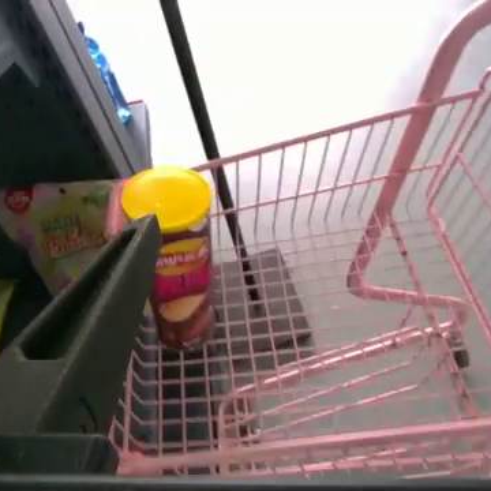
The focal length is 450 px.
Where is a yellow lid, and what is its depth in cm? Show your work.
Position in the image: (168, 191)
Opposite edges: (122, 199), (210, 199)
Size in pixels = 210 - 122 = 88 px
Physical size: about 6.5 cm
Depth = focal length * physical size / size in pixels = 450 * 6.5 / 88 = 33.2 cm
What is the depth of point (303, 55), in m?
1.971
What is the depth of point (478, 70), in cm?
186.7
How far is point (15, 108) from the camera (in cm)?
48.2
